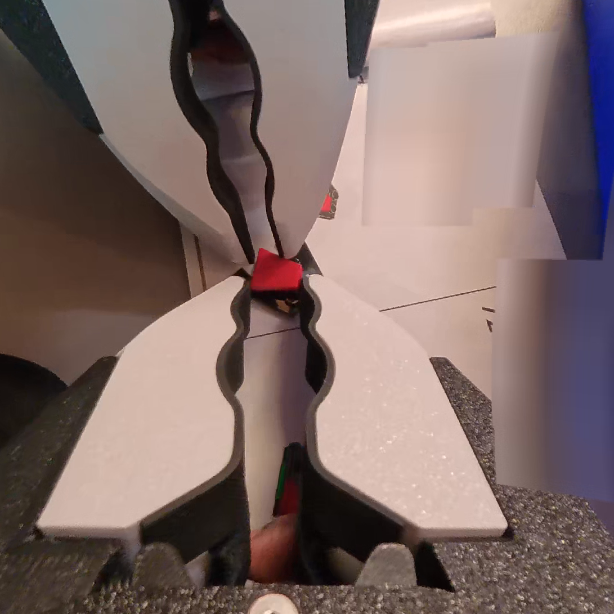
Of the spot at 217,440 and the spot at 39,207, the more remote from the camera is the spot at 39,207.
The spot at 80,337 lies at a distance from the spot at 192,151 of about 0.078 m.
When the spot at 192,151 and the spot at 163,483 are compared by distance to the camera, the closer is the spot at 163,483.
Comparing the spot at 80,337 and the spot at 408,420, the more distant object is the spot at 80,337.
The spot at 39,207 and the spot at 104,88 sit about 0.079 m from each other.
